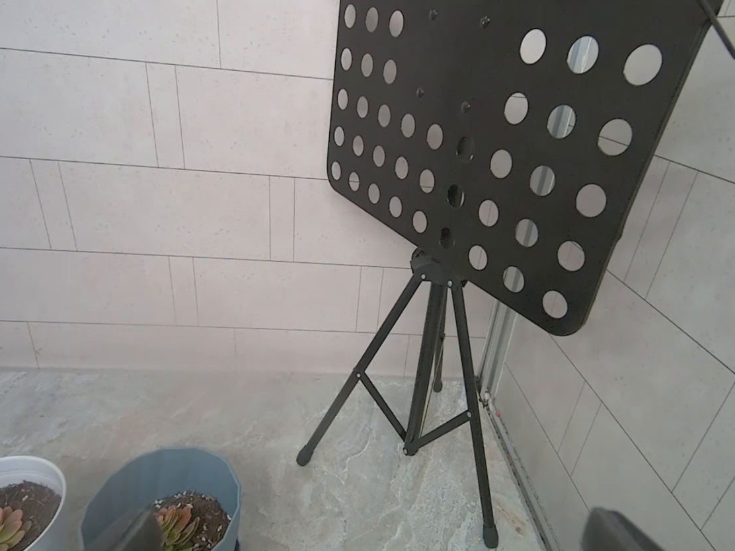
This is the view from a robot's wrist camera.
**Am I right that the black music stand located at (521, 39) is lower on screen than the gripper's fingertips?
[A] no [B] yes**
A

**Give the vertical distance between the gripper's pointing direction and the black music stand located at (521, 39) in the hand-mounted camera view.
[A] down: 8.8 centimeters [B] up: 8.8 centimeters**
B

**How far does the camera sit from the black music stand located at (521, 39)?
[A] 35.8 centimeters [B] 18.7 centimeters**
A

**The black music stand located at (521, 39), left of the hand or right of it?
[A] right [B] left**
A

